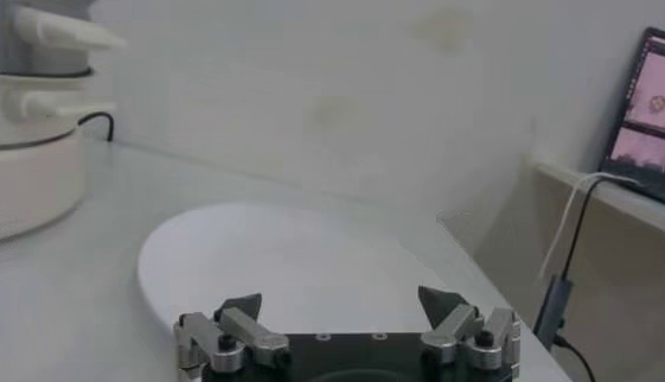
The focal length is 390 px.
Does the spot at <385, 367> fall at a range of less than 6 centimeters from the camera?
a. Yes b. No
b
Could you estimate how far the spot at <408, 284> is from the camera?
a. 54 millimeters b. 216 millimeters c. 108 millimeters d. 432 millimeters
d
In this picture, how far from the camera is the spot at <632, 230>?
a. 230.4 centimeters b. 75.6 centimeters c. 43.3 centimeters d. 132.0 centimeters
b
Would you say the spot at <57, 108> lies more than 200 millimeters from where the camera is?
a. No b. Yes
b
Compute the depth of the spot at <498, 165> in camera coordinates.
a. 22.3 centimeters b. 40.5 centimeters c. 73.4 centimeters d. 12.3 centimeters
c
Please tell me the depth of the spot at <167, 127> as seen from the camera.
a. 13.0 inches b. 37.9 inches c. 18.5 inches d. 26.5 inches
d
